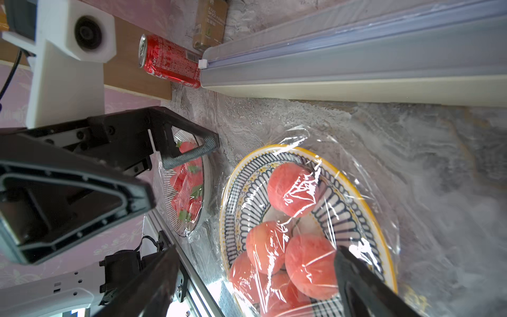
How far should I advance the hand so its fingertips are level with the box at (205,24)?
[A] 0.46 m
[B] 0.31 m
B

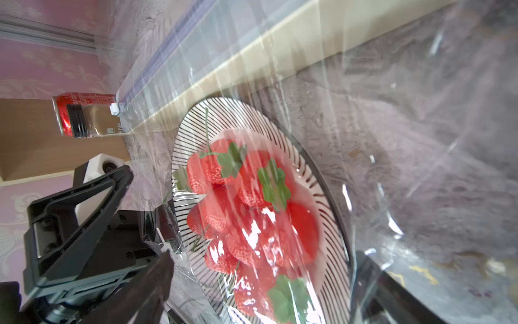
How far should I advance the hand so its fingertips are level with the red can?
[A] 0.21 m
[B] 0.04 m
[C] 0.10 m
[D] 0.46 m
A

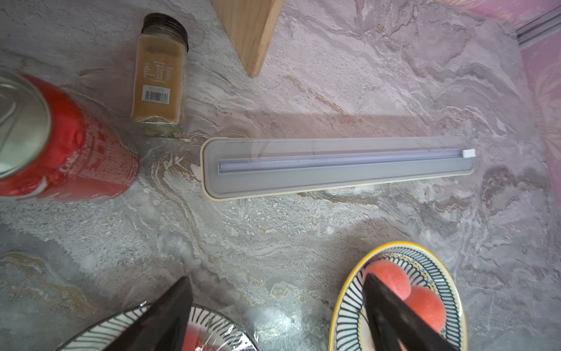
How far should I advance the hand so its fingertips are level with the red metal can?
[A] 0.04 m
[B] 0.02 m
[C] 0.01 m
A

